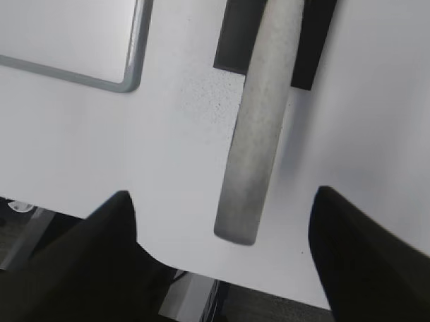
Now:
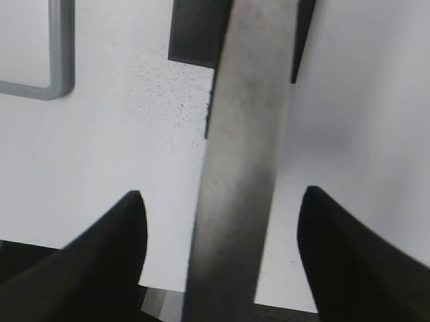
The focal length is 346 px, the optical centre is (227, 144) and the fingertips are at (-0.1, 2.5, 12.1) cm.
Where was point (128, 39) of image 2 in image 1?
[184, 50]
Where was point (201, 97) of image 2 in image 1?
[235, 98]
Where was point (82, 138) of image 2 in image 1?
[138, 126]
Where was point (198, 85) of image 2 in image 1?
[234, 89]
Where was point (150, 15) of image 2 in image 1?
[203, 33]
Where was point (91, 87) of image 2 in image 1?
[152, 85]
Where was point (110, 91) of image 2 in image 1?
[166, 90]
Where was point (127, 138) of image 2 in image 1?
[173, 129]
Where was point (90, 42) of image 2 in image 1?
[157, 51]
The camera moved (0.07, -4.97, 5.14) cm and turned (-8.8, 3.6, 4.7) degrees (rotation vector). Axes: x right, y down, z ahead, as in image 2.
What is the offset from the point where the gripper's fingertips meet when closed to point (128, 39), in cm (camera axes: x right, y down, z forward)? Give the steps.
Same point in image 1: (184, 50)
Lens distortion: small
Corrected for the turn = (184, 50) rotated by (8.8, -3.6, -4.7) degrees = (148, -6)
Parallax in y = -6 - 39 = -45 px
Pixels from centre = -6 - 144 = -150 px
Depth = (focal length * move down - pixels from centre * move ahead) / parallax = (346 * (-4.97) - (-150) * 5.14) / (-45) = (-1719.62 - (-771)) / (-45) = -948.62 / (-45) = 21.1 cm
Right of the camera = (x - centre x) * depth / focal length = (128 - 227) * 21.1 / 346 = -6.0 cm
Down from the camera = (y - centre y) * depth / focal length = (39 - 144) * 21.1 / 346 = -6.4 cm
From the fingertips = (right, down, depth) - fingertips = (-6.0, -6.4, 21.1) - (-0.1, 2.5, 12.1) = (-5.9, -8.9, 9.0) cm
Is that point where the fingertips would close? no
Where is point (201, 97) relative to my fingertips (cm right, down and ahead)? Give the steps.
Same point in image 1: (235, 98)
Lens distortion: small
Corrected for the turn = (235, 98) rotated by (8.8, -3.6, -4.7) degrees = (207, 43)
Parallax in y = 43 - 97 = -54 px
Pixels from centre = 43 - 144 = -101 px
Depth = (focal length * move down - pixels from centre * move ahead) / parallax = (346 * (-4.97) - (-101) * 5.14) / (-54) = (-1719.62 - (-519.14)) / (-54) = -1200.48 / (-54) = 22.2 cm
Right of the camera = (x - centre x) * depth / focal length = (201 - 227) * 22.2 / 346 = -1.7 cm
Down from the camera = (y - centre y) * depth / focal length = (97 - 144) * 22.2 / 346 = -3.0 cm
From the fingertips = (right, down, depth) - fingertips = (-1.7, -3.0, 22.2) - (-0.1, 2.5, 12.1) = (-1.6, -5.5, 10.1) cm
Is that point where the fingertips would close? no
